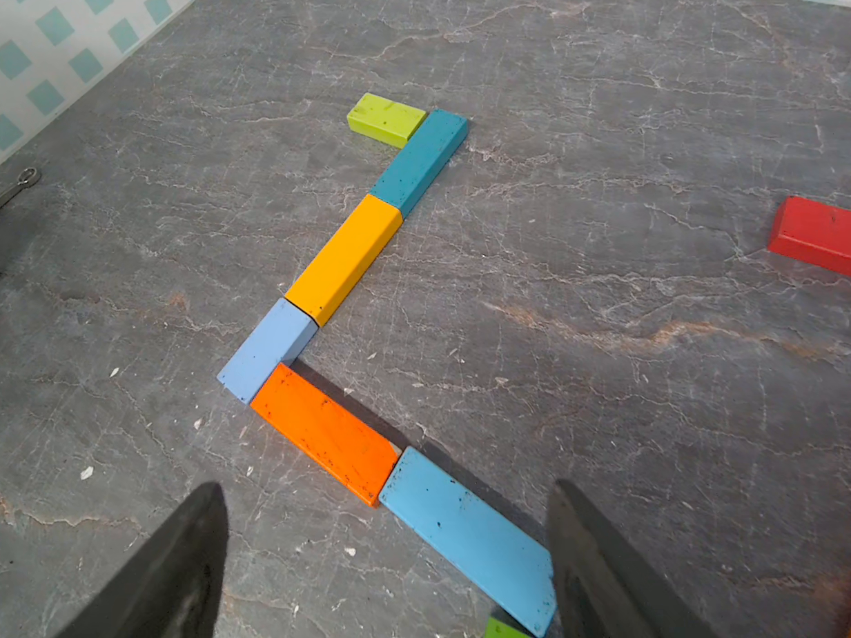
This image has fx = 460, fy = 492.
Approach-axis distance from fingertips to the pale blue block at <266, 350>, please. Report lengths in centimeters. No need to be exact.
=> 17 cm
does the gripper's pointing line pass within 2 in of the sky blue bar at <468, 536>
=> no
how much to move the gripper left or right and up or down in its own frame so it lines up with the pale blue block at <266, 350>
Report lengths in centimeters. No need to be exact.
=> left 8 cm, down 9 cm
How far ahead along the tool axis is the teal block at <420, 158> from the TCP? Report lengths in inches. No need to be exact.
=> 11 in
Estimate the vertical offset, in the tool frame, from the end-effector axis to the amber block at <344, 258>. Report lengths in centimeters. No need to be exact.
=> down 5 cm
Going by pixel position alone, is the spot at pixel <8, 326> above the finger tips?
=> yes
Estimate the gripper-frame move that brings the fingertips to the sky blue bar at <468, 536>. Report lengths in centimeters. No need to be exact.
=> right 4 cm, down 12 cm, forward 8 cm
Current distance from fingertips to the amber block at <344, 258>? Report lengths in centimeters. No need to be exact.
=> 22 cm
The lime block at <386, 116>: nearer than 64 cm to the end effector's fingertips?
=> yes
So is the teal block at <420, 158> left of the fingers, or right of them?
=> right
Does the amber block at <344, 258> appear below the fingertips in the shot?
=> no
